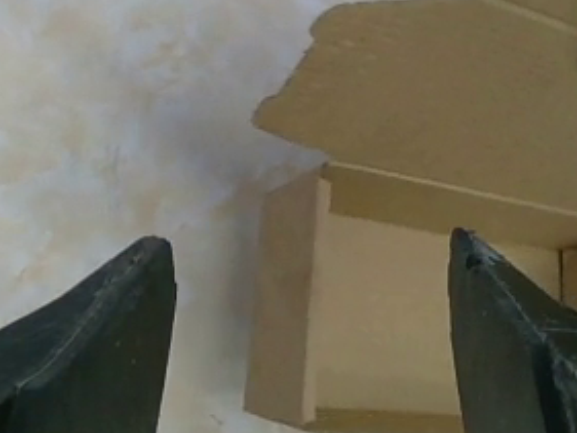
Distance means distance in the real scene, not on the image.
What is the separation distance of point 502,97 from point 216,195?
167 mm

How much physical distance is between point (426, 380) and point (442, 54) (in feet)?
0.604

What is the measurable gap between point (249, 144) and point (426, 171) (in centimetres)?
12.6

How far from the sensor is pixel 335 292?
37.8 cm

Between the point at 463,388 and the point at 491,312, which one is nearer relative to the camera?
the point at 491,312

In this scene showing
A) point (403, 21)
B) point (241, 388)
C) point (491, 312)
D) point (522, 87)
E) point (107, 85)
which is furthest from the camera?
point (107, 85)

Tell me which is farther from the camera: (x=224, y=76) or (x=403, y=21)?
(x=224, y=76)

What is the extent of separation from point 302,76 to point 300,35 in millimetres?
197

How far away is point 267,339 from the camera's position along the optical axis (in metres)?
0.322

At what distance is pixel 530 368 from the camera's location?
90mm

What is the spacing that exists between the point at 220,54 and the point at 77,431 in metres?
0.355

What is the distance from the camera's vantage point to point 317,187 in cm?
31.0

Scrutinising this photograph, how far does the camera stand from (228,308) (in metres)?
0.386

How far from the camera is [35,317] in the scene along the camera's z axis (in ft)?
0.345

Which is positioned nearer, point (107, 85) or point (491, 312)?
point (491, 312)

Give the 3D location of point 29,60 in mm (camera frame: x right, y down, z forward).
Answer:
(-130, -78, 399)

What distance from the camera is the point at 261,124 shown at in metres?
0.274

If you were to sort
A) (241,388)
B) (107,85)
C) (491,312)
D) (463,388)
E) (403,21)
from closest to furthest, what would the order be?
(491,312)
(463,388)
(403,21)
(241,388)
(107,85)

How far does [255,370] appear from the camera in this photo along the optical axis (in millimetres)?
328

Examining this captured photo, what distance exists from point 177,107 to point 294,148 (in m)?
0.064

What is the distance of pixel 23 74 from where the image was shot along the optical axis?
0.396 m

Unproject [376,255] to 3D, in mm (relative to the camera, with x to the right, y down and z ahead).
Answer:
(43, 18, 392)

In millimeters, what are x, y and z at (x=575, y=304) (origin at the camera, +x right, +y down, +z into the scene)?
(149, 45, 417)
